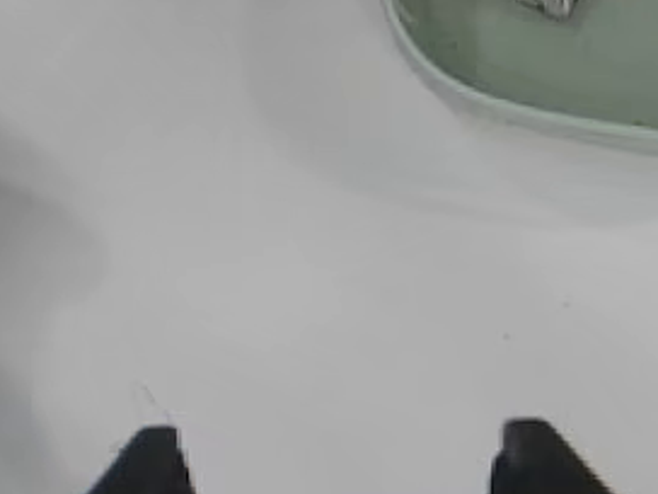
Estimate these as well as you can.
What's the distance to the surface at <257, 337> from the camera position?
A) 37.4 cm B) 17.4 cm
A) 37.4 cm
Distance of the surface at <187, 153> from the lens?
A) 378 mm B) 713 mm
A) 378 mm
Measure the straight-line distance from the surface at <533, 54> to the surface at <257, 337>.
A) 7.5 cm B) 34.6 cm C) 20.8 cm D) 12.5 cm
D) 12.5 cm
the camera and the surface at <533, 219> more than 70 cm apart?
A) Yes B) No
B) No
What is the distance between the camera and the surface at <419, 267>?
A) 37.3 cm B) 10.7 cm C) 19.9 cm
A) 37.3 cm
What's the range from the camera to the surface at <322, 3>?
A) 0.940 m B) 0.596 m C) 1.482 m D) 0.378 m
D) 0.378 m
